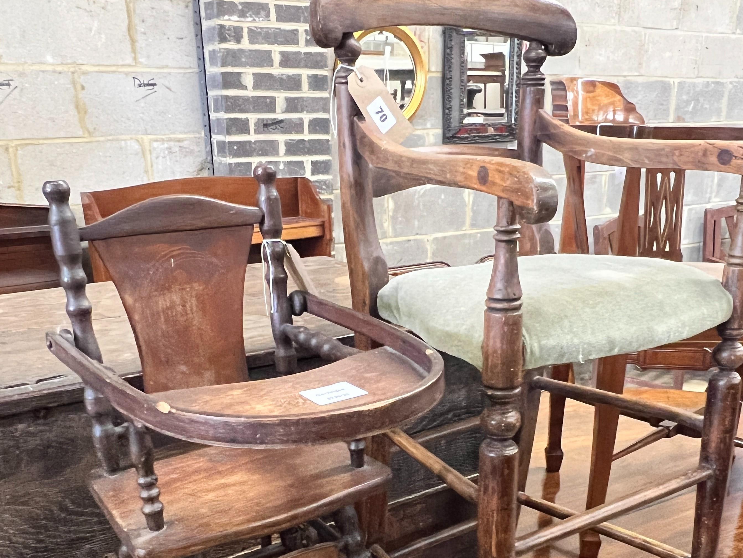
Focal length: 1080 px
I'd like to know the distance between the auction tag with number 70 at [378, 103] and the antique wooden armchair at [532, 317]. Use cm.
31.1 centimeters
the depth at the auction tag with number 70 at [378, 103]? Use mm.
1183 millimeters
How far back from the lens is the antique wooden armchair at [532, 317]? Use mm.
1074 millimeters
